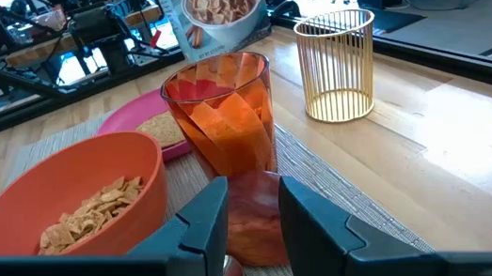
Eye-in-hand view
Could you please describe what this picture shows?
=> A dark gripper is at a clear, faceted container with orange pieces inside, on a wooden table with an orange bowl of flakes, a pink dish and a gold wire holder.
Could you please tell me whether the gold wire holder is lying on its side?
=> No, it's upright.
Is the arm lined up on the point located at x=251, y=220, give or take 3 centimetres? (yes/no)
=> No
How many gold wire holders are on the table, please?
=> There is one gold wire holder.
